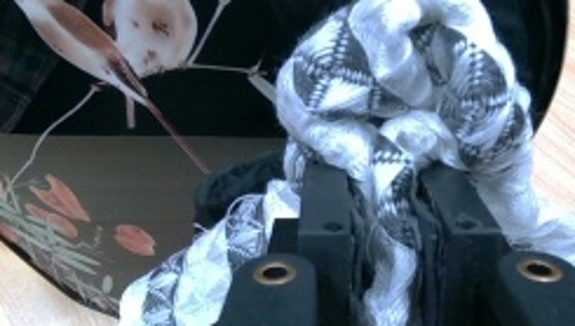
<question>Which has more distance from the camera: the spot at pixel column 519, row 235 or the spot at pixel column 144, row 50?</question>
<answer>the spot at pixel column 144, row 50</answer>
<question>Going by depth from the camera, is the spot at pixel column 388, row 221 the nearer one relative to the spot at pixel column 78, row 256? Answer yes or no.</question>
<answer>yes</answer>
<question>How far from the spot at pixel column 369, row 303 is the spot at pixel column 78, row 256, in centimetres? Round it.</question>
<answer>around 17 centimetres</answer>
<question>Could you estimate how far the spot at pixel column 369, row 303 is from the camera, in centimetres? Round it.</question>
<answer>around 8 centimetres</answer>
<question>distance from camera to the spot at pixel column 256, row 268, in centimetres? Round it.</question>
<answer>around 7 centimetres</answer>
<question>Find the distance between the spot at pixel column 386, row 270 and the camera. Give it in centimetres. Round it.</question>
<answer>around 8 centimetres</answer>
